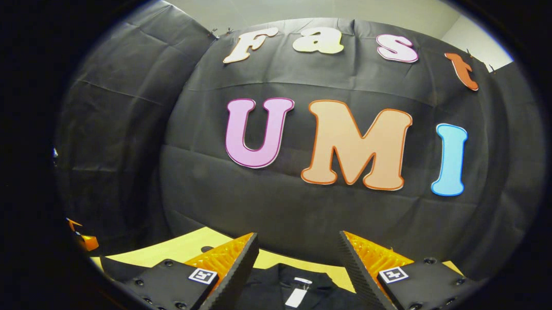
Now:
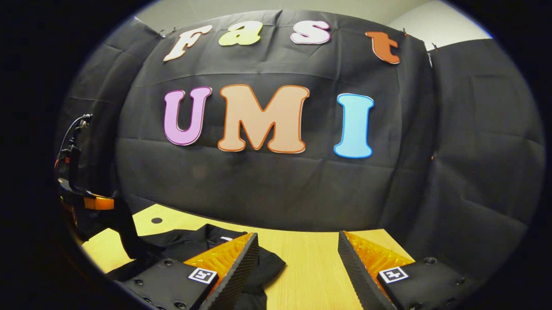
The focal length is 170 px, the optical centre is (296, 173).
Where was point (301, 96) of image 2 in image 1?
[404, 124]
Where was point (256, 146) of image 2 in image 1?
[350, 180]
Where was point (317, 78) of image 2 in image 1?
[417, 103]
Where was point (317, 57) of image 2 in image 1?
[413, 78]
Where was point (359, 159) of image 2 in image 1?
[451, 197]
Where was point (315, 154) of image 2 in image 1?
[411, 192]
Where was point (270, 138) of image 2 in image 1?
[368, 171]
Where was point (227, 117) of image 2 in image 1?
[317, 140]
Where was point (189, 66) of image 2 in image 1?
[258, 71]
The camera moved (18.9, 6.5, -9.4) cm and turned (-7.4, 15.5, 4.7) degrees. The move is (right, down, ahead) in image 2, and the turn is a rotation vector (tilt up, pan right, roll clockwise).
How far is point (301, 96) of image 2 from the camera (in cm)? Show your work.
Same point in image 1: (404, 124)
Lens distortion: too large to triangulate
Depth by eye ~ 61.2 cm
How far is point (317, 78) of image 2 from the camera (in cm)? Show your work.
Same point in image 1: (417, 103)
Lens distortion: too large to triangulate
Depth by eye ~ 59.7 cm
